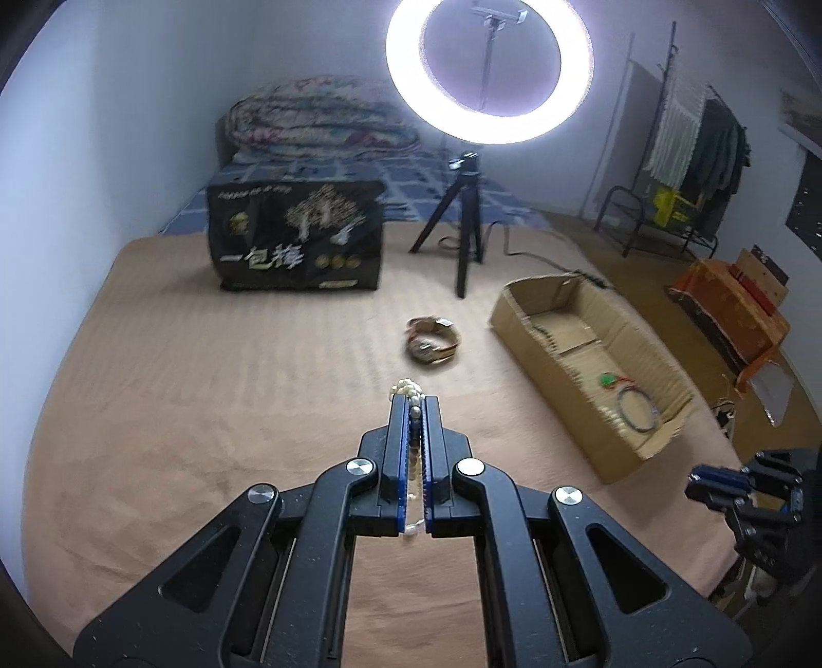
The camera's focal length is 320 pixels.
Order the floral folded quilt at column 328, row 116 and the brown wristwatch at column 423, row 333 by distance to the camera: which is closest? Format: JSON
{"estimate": "brown wristwatch"}
